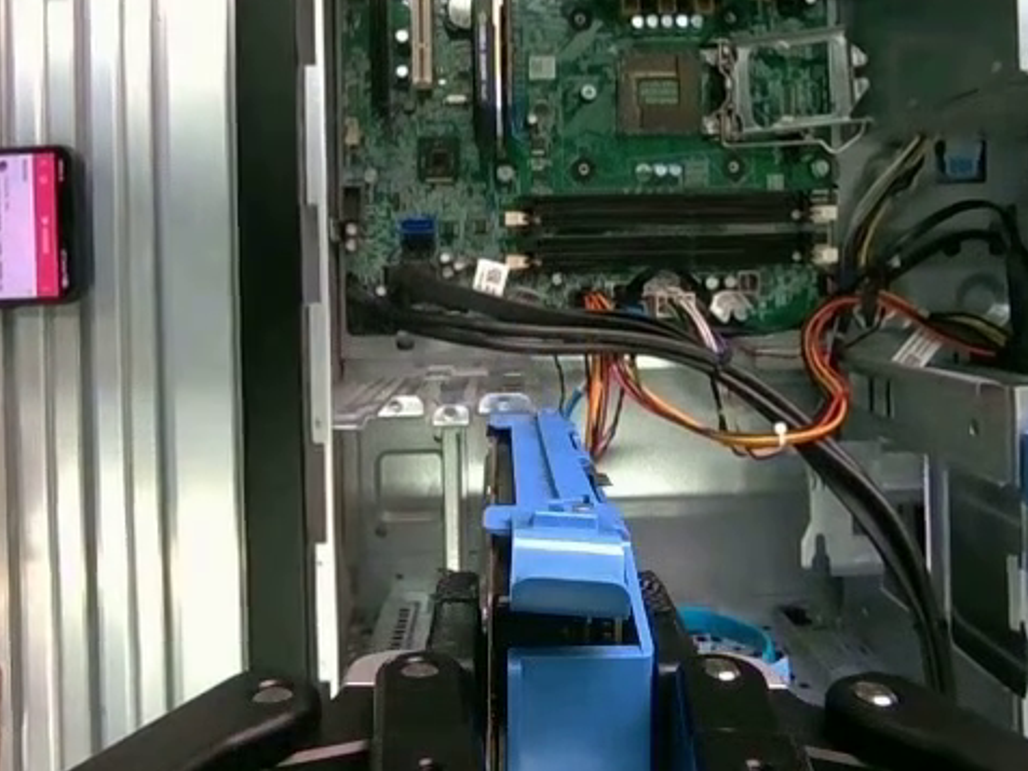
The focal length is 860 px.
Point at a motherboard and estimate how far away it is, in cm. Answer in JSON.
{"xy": [597, 68], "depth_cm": 42.4}
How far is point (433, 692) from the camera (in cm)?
10.4
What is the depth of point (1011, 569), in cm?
27.5
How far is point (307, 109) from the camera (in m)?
0.27
